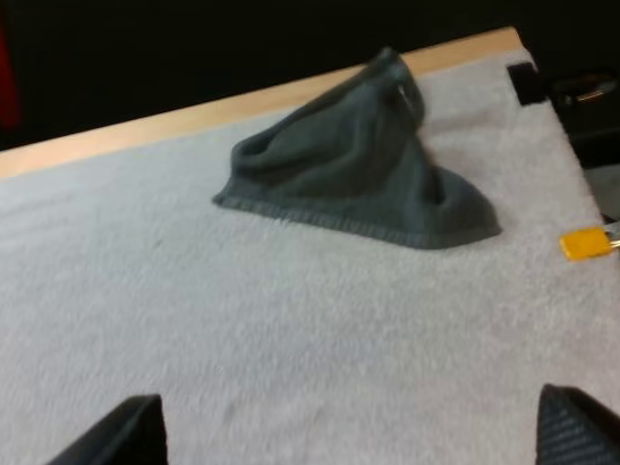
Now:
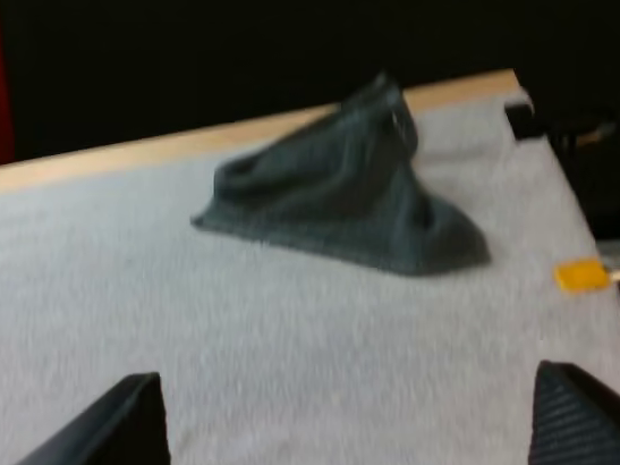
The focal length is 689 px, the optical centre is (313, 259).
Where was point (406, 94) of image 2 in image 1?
[411, 63]
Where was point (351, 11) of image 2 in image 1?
out of view
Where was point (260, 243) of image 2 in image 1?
[281, 220]
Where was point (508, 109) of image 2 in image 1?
[511, 70]
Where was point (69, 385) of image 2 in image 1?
[118, 363]
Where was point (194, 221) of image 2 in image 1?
[215, 200]
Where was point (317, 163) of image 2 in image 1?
[331, 140]
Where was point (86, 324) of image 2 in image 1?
[126, 305]
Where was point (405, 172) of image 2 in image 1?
[414, 146]
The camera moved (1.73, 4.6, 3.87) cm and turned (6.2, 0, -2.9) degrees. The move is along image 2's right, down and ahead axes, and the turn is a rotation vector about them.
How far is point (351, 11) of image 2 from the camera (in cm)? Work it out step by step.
In image 1: out of view, so can't triangulate
Estimated depth ≈ 99.4 cm
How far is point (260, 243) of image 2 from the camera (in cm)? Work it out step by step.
In image 1: (281, 220)
Lens distortion: small
With the camera's turn undone = (281, 220) rotated by (-6.2, 0, 2.9) degrees = (281, 293)
Shift in y = 293 - 243 = 50 px
Pixels from centre = 293 - 259 = 34 px
Depth = (focal length × move down - pixels from centre × move ahead) / shift = (689 × 4.6 - 34 × 3.87) / 50 = (3169.4 - 131.58) / 50 = 3037.82 / 50 = 60.8 cm
